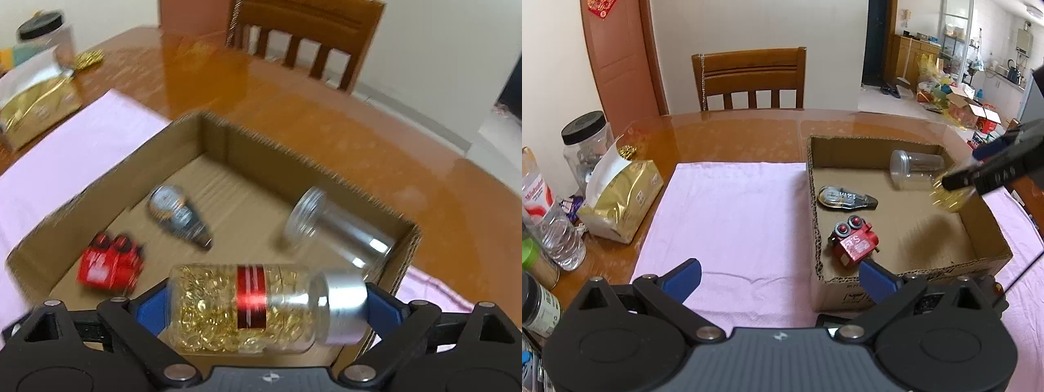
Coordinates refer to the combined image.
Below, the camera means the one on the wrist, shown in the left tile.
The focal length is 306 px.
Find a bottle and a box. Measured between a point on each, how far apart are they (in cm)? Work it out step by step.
Bottle: pixel (255, 307), depth ≈ 11.4 cm
Box: pixel (314, 172), depth ≈ 27.6 cm
Offset across the image ≈ 8.7 cm
Depth offset = 27.6 - 11.4 = 16.2 cm
Straight-line distance = √(offset across the image² + depth offset²) = √(8.7² + 16.2²) = 18.4 cm
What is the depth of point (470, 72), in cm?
141.5
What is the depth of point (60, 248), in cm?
22.6
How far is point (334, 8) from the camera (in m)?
0.597
